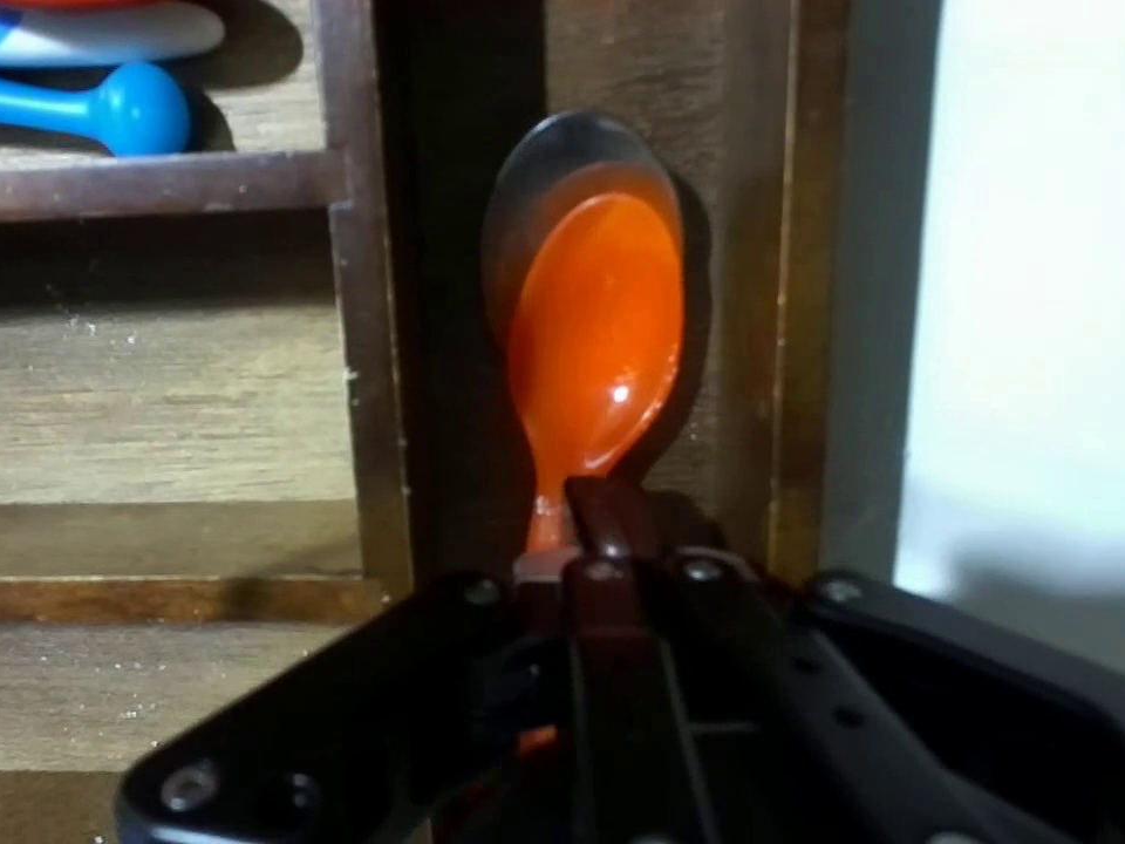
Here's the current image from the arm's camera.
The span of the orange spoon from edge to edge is 3.5cm.
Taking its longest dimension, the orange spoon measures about 7.0cm.
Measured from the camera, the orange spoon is 16.0cm away.
